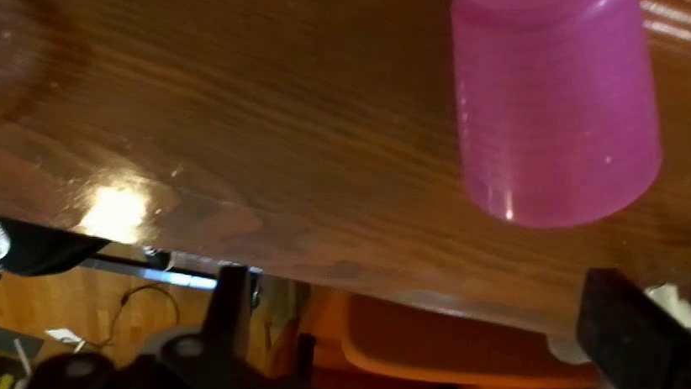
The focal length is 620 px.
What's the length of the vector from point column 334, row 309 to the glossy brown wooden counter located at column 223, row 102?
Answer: About 1267 mm.
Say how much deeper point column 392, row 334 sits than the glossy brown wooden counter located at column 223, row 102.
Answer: About 1080 mm.
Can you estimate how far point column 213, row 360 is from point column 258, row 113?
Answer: About 216 mm.
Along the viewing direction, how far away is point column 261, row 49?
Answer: About 281 mm.
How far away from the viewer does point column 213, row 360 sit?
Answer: About 108 mm.
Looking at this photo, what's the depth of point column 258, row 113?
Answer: About 312 mm.
